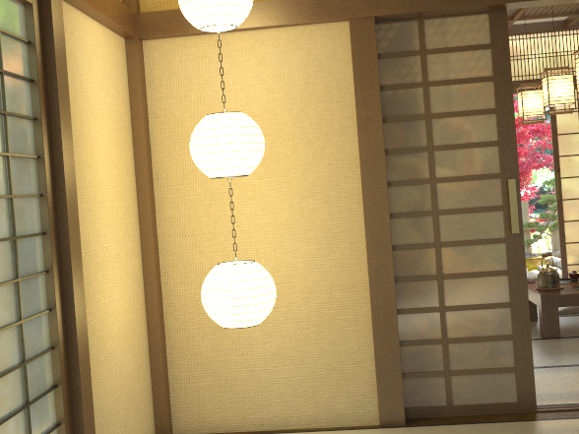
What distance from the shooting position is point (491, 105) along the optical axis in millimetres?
4860

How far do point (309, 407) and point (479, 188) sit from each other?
1541 mm

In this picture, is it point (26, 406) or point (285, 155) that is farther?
point (285, 155)

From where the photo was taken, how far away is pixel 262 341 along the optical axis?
4.88 m

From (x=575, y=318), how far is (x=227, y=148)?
4.85 meters

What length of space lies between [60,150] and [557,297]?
15.3ft

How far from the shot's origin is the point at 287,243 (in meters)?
4.85

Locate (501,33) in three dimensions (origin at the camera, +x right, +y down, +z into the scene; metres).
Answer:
(1.17, -1.01, 4.83)

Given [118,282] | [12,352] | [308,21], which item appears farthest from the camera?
[308,21]

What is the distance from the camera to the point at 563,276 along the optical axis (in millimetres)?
10087

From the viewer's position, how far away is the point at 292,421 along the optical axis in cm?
488

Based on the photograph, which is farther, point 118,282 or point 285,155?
point 285,155

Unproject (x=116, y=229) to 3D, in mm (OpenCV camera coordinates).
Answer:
(-866, 64, 4363)

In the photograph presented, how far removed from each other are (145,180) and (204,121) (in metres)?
0.85

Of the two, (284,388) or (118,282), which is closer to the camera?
(118,282)

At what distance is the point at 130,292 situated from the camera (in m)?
4.54

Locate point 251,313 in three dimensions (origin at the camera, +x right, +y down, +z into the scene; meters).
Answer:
(-0.18, 0.45, 4.06)

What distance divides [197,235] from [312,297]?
2.39ft

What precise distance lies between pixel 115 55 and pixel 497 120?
2.11 meters

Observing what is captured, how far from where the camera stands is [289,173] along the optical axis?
4.83m

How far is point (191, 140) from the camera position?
4110 mm

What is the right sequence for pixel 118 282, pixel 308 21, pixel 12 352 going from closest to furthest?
pixel 12 352
pixel 118 282
pixel 308 21

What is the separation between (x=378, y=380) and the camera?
479 cm
